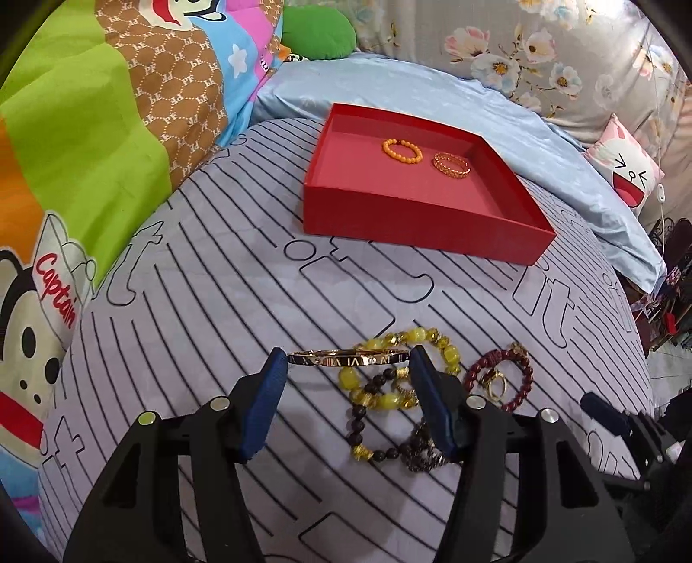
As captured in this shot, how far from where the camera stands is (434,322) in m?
0.19

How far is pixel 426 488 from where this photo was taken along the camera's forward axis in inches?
4.60

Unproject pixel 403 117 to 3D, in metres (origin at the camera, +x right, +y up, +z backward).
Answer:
(0.086, 0.242, -0.333)

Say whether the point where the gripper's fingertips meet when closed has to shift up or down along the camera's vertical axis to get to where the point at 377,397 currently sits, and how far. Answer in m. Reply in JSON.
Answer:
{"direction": "down", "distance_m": 0.034}

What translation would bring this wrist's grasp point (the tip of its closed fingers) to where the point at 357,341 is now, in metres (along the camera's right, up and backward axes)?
(0.008, -0.004, -0.041)

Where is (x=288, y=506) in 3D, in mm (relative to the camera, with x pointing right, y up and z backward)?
(-31, -122, -104)

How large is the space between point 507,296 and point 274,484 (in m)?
0.23

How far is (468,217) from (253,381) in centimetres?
19.0

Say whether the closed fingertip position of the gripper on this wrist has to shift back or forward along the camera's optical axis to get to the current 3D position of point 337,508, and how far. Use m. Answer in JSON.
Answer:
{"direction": "back", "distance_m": 0.024}

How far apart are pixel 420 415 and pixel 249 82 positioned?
1.685ft

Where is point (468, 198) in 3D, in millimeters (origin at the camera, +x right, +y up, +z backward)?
(152, 102, -293)

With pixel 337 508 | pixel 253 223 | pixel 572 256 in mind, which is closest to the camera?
pixel 337 508

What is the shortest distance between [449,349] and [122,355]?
233mm

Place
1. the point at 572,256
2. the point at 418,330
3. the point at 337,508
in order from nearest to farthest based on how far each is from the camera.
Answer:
the point at 337,508
the point at 418,330
the point at 572,256

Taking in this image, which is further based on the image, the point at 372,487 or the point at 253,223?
the point at 253,223

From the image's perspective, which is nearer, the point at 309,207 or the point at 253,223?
the point at 309,207

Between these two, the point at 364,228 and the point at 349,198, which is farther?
the point at 364,228

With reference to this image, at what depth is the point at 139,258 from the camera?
0.594ft

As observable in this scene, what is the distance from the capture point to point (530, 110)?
0.81 m

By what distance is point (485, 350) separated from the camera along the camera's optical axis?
176 mm

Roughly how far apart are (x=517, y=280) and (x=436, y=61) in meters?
1.10

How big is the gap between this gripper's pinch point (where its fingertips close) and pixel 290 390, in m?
0.05

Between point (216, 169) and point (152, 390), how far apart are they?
247 millimetres

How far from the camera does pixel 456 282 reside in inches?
8.27

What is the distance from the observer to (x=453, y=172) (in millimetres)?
317

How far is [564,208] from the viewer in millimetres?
360

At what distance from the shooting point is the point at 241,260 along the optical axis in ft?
0.65
